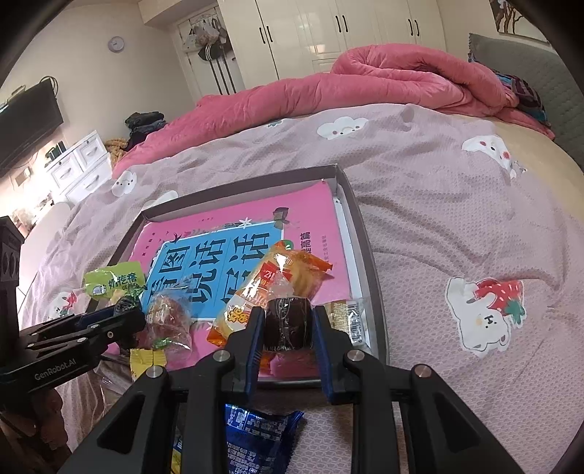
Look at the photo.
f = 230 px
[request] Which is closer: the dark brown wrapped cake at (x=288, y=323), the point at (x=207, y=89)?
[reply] the dark brown wrapped cake at (x=288, y=323)
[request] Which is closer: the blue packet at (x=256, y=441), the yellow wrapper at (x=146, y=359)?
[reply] the blue packet
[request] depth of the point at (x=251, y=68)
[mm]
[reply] 1769 mm
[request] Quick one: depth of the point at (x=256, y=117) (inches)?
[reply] 22.2 in
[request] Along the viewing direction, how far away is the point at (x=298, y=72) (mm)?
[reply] 1799 mm
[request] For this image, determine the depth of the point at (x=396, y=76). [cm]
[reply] 52.7 cm
